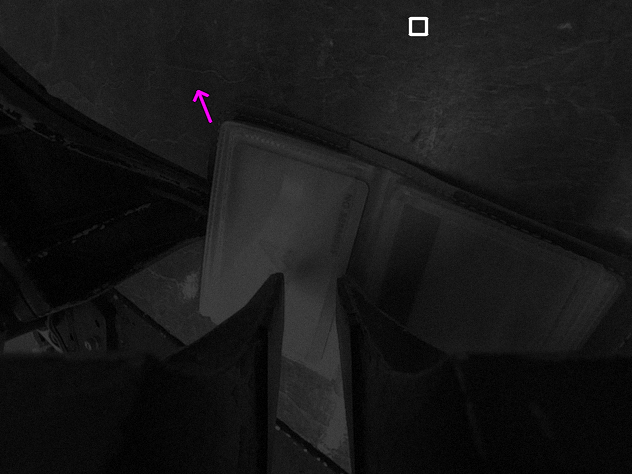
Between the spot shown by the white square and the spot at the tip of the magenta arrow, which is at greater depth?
spot at the tip of the magenta arrow

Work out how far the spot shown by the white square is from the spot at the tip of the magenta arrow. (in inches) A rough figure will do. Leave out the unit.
4

